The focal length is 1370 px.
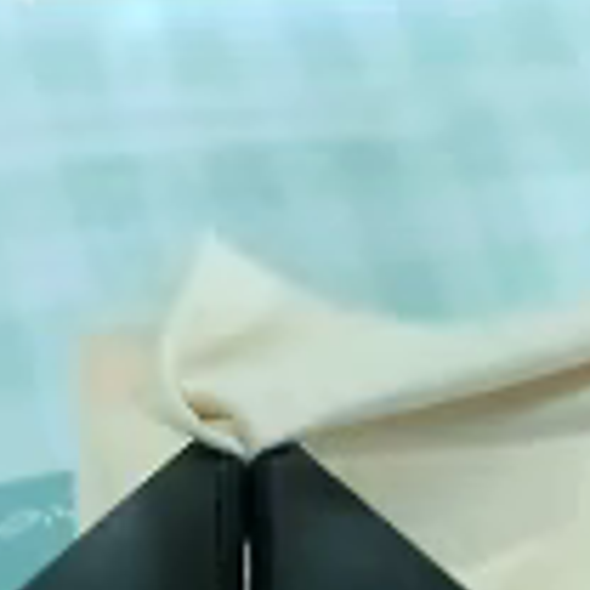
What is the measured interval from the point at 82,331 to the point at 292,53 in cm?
20.9

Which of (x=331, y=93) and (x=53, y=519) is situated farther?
(x=331, y=93)

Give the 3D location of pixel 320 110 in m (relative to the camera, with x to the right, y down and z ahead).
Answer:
(0.014, -0.099, 0.727)

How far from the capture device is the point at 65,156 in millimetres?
655

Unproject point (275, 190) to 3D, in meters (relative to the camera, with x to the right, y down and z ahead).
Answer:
(-0.010, -0.054, 0.696)

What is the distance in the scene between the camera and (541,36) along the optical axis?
0.814m

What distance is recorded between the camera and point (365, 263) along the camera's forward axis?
2.297 ft

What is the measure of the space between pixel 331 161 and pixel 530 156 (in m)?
0.127

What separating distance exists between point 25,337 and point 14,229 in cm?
5.4

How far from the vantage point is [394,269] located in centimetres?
70.6

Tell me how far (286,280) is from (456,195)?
122mm

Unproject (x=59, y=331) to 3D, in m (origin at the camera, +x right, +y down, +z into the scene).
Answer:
(-0.107, 0.017, 0.618)

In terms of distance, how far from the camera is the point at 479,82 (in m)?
0.780

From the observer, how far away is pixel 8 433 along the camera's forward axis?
23.21 inches

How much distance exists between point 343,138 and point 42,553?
27.8cm

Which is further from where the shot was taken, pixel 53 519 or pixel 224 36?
pixel 224 36

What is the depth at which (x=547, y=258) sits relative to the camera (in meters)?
0.750

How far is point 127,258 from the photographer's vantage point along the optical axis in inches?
25.46

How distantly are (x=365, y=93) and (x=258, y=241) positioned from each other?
120mm

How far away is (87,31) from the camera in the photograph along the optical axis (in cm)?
68.9
